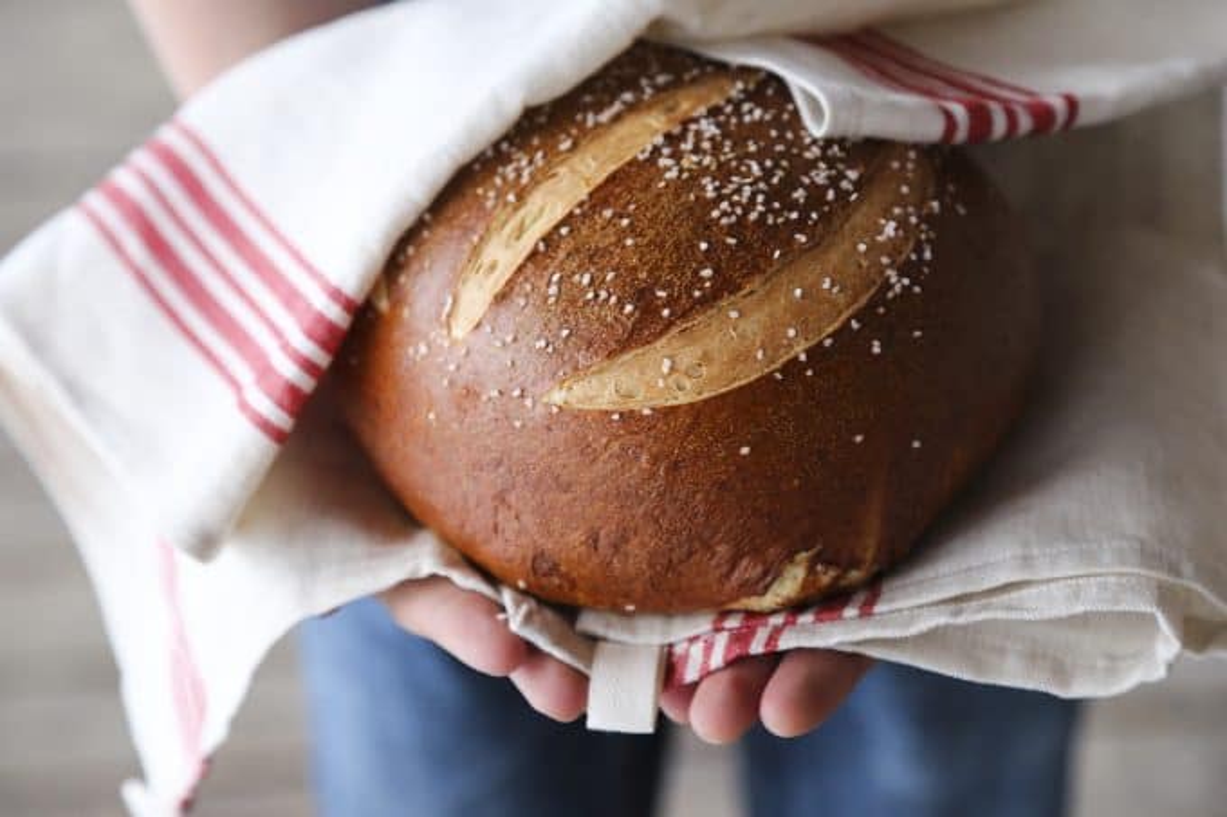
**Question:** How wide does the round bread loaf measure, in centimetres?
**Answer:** approx. 20 cm

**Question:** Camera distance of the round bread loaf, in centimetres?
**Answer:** approx. 59 cm

